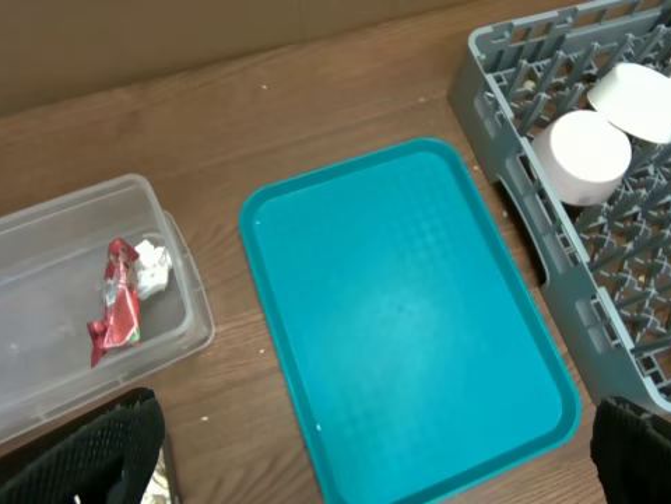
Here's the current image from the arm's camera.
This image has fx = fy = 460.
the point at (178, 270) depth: 46.2 centimetres
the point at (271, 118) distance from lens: 64.4 centimetres
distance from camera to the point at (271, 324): 53.2 centimetres
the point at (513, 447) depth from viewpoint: 48.5 centimetres
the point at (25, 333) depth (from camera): 54.8 centimetres
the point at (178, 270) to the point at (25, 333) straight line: 22.8 centimetres
